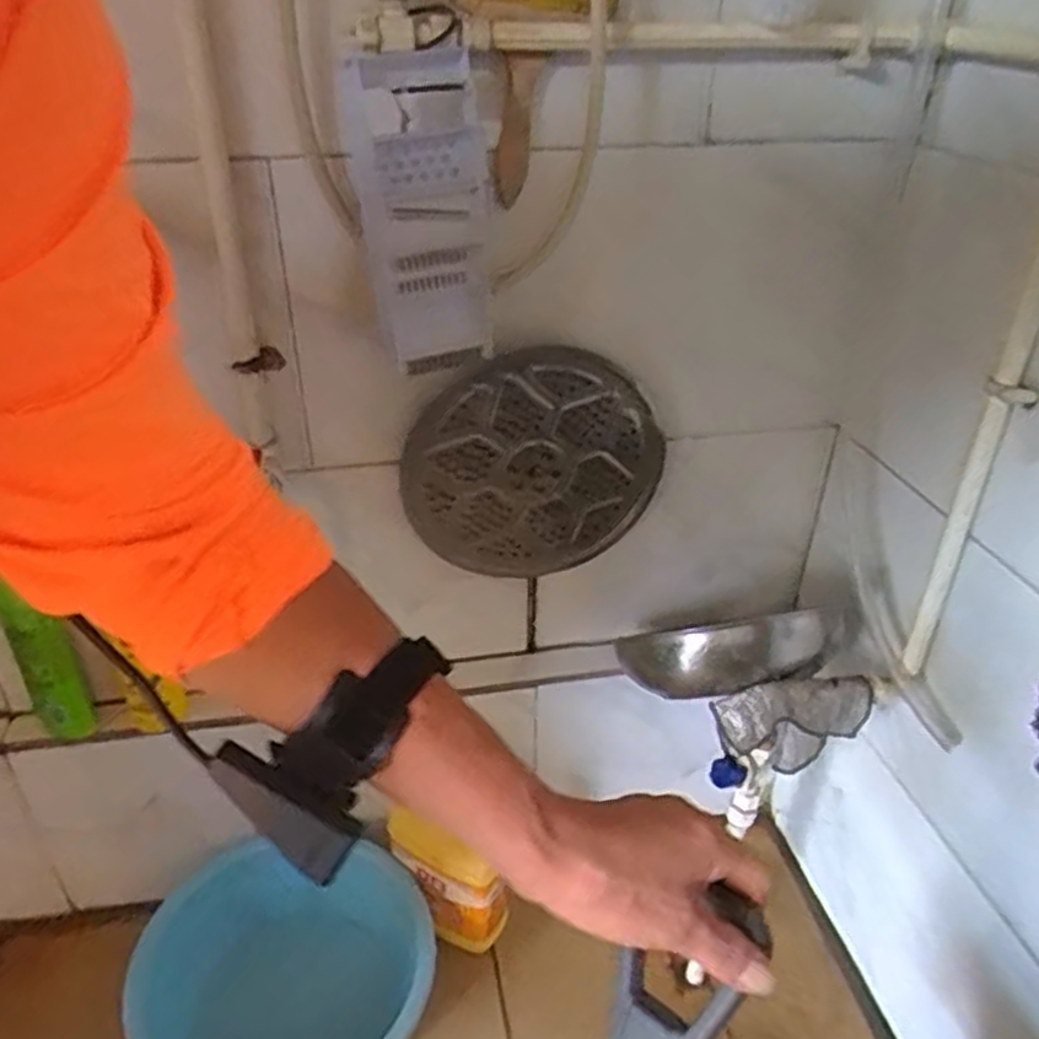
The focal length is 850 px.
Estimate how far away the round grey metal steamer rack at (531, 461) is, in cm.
89.8
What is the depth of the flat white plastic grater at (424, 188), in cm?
70.9
